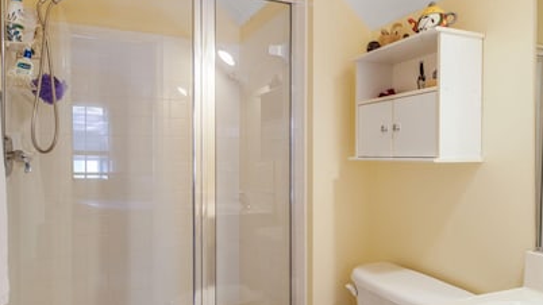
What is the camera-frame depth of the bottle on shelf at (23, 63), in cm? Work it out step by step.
Opposite edges: (31, 48), (20, 78)
Physical span across the line of sight: about 12.8 cm
Span in pixels = sqrt((31 - 20)^2 + (78 - 48)^2) = 32 px
Focal length: about 390 px
Depth = focal length * physical span / span in pixels = 390 * 12.8 / 32 = 156.0 cm
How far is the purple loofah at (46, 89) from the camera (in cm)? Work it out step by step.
Opposite edges: (31, 89), (66, 89)
Physical span across the line of sight: about 16.3 cm
Span in pixels = 66 - 31 = 35 px
Depth = focal length * physical span / span in pixels = 390 * 16.3 / 35 = 181.6 cm
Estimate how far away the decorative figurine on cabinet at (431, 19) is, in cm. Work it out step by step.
Opposite edges: (407, 23), (455, 13)
Physical span across the line of sight: about 16.8 cm
Span in pixels = sqrt((455 - 407)^2 + (23 - 13)^2) = 49 px
Depth = focal length * physical span / span in pixels = 390 * 16.8 / 49 = 133.7 cm
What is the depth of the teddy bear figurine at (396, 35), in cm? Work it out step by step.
Opposite edges: (378, 39), (409, 27)
Physical span across the line of sight: about 13.9 cm
Span in pixels = sqrt((409 - 378)^2 + (39 - 27)^2) = 33 px
Depth = focal length * physical span / span in pixels = 390 * 13.9 / 33 = 164.3 cm
